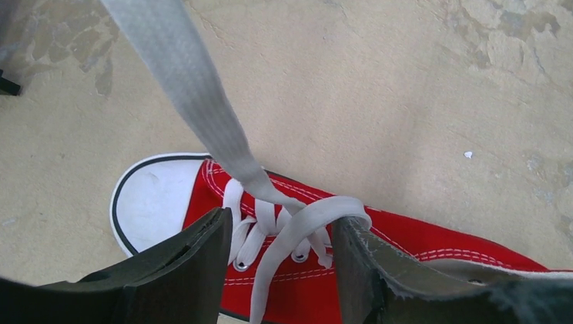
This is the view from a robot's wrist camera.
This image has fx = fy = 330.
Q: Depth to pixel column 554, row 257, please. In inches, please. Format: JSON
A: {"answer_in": 8.1}
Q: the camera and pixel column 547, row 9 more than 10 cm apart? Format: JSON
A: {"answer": true}
